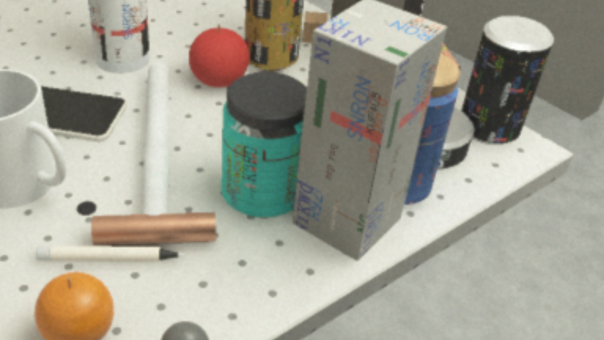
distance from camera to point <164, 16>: 0.961 m.
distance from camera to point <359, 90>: 0.544 m.
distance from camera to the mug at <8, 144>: 0.609 m.
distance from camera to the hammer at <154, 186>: 0.657 m.
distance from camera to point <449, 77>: 0.625 m.
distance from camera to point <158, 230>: 0.619 m.
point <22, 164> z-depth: 0.631 m.
